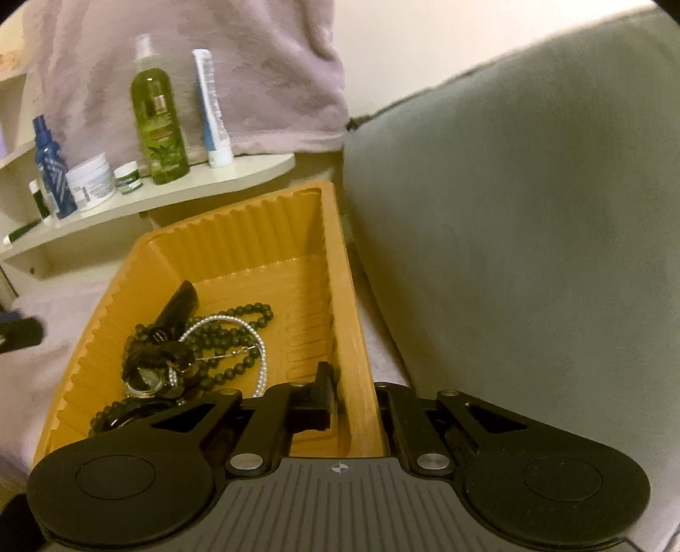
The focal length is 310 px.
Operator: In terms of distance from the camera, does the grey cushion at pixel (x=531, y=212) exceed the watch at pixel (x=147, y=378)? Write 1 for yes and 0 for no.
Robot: 0
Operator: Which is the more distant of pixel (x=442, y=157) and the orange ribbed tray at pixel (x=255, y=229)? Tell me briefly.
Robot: It would be the orange ribbed tray at pixel (x=255, y=229).
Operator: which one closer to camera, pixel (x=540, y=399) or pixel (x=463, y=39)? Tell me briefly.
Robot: Pixel (x=540, y=399).
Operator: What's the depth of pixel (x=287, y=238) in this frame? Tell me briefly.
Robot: Estimated at 28.3 cm.
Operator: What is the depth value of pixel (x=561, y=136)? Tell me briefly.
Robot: That's 9.8 cm.
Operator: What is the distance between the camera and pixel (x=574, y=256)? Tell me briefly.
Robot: 10.2 cm or so.
